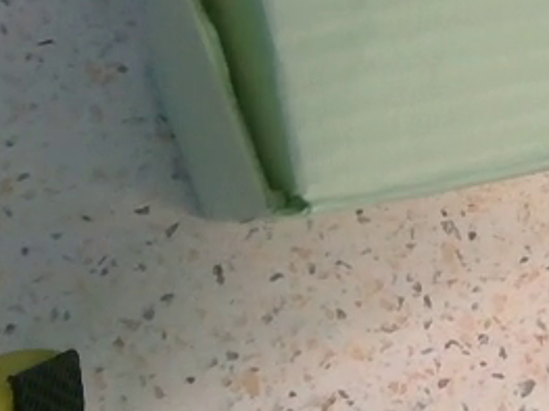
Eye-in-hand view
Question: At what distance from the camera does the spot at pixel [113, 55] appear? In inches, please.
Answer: about 7.4 inches

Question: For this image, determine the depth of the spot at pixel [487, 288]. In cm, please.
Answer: about 19.5 centimetres

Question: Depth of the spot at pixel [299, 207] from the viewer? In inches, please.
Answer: about 3.5 inches

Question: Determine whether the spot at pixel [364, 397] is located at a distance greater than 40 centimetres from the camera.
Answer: nope

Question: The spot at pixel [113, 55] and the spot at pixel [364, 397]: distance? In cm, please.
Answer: about 9.6 centimetres

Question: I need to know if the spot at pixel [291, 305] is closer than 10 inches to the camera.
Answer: yep

